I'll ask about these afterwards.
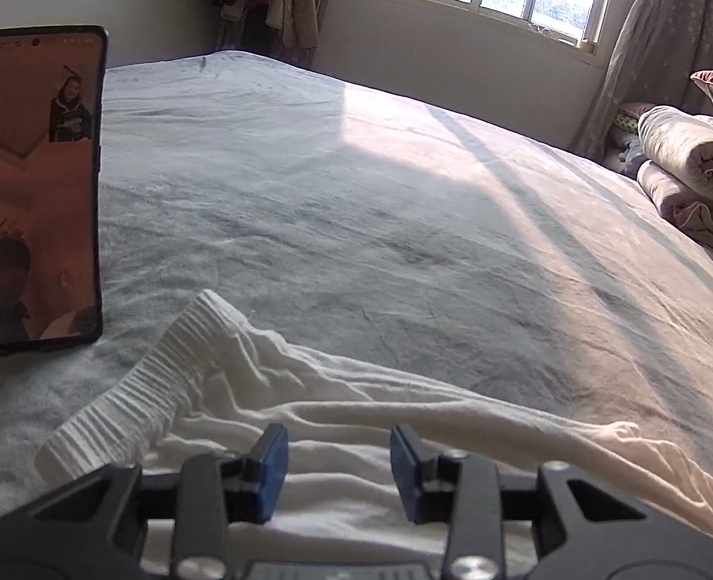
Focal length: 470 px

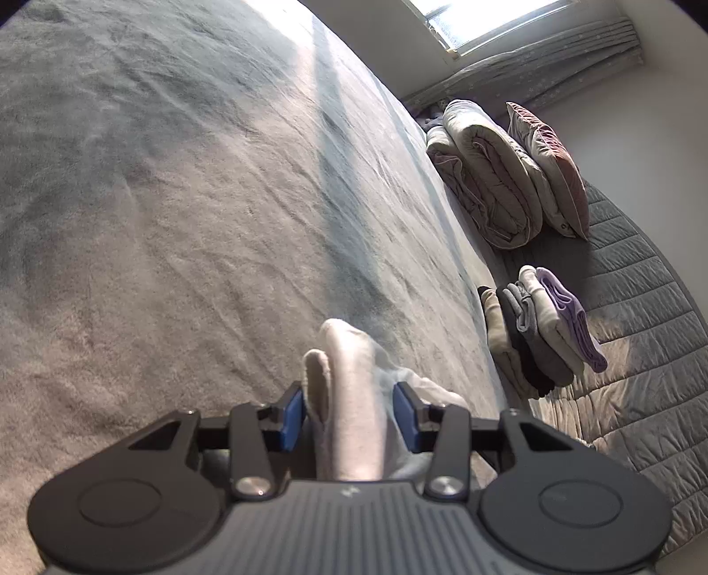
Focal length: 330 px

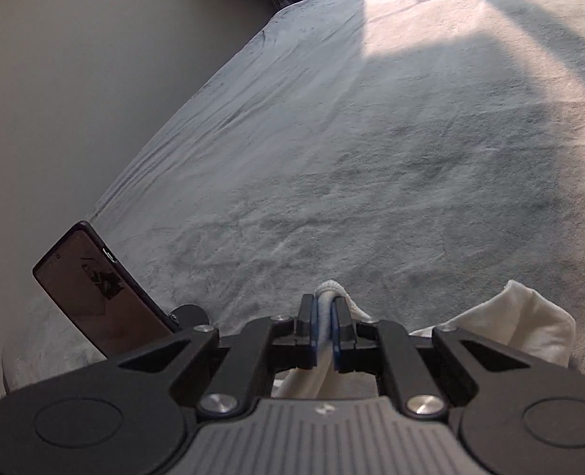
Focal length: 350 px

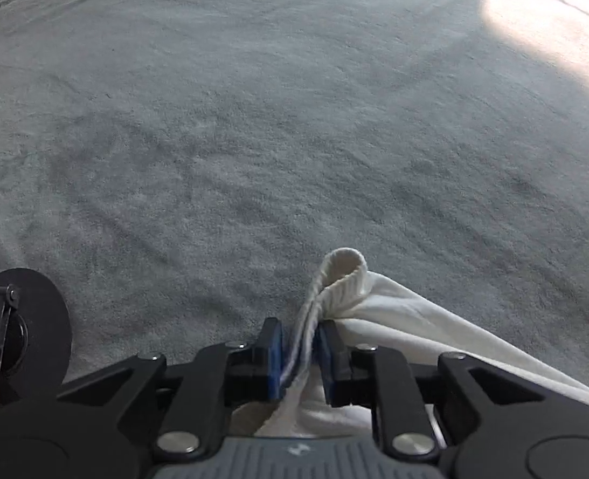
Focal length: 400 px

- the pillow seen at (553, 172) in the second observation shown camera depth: 92.7 cm
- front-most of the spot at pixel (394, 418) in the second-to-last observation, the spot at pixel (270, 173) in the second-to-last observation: the spot at pixel (394, 418) in the second-to-last observation
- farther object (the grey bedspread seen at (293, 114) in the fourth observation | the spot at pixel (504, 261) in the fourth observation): the grey bedspread seen at (293, 114) in the fourth observation
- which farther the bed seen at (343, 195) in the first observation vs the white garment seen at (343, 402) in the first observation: the bed
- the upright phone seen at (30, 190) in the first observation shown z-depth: 18.2 cm
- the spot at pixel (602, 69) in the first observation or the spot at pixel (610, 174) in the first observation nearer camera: the spot at pixel (610, 174) in the first observation
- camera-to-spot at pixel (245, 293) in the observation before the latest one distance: 31.2 cm
